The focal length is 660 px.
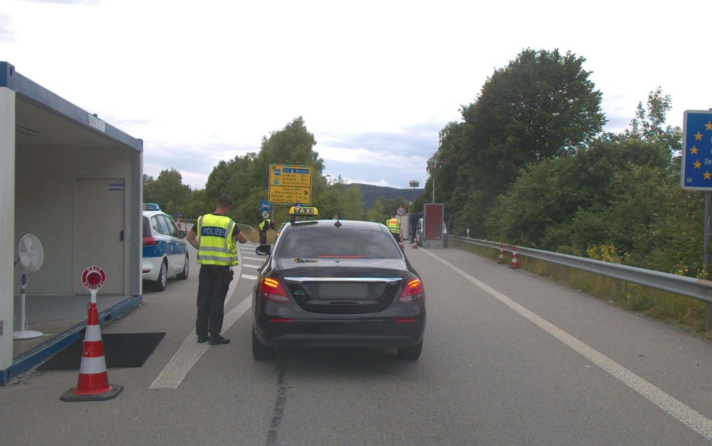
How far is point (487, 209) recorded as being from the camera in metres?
43.7

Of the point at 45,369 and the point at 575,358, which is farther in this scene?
the point at 575,358

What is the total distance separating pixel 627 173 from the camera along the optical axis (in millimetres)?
23005

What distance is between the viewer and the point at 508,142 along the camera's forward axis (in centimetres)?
4016

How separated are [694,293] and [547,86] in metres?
31.6

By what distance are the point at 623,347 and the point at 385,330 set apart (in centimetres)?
363

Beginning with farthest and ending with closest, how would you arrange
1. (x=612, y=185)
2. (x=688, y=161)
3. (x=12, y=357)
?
(x=612, y=185) > (x=688, y=161) > (x=12, y=357)

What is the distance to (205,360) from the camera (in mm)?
7486

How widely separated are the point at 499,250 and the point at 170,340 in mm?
19632

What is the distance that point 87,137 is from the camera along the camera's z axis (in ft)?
38.8

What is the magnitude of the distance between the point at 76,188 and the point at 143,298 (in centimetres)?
220

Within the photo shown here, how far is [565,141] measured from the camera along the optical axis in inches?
1580

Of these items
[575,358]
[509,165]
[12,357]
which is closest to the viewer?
[12,357]

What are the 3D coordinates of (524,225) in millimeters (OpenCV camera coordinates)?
(6493, 86, 25377)

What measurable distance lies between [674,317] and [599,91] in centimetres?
3569

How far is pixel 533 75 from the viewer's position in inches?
1612

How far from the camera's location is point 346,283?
20.8 feet

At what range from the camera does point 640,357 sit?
7548 millimetres

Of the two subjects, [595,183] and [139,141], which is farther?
[595,183]

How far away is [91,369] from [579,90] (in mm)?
40577

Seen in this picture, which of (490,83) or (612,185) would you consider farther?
(490,83)

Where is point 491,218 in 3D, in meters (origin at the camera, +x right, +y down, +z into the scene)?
(7.63, -0.27, 37.07)

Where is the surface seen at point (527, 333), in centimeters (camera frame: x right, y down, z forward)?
(234, 144, 901)
